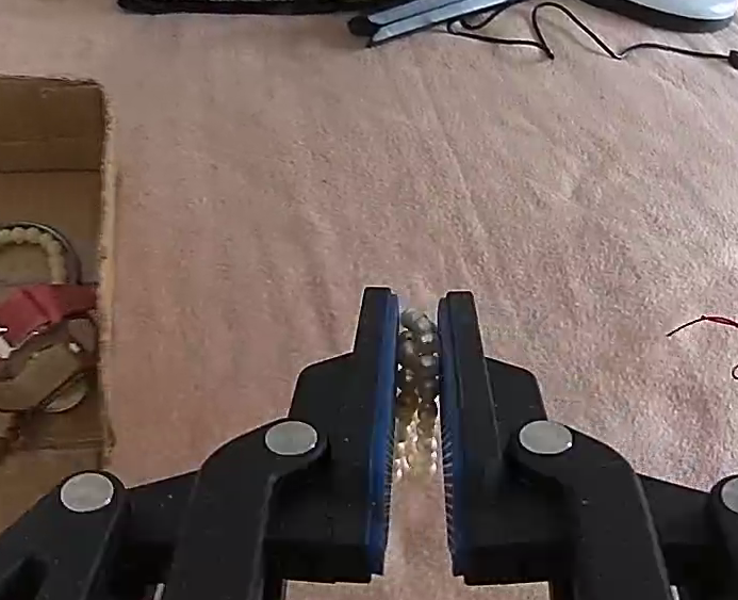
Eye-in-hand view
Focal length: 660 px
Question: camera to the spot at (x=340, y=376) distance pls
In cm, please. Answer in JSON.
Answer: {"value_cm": 10.0}

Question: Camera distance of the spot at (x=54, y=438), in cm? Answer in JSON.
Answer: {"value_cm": 25.1}

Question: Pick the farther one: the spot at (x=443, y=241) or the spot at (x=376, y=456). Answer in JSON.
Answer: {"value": "spot at (x=443, y=241)"}

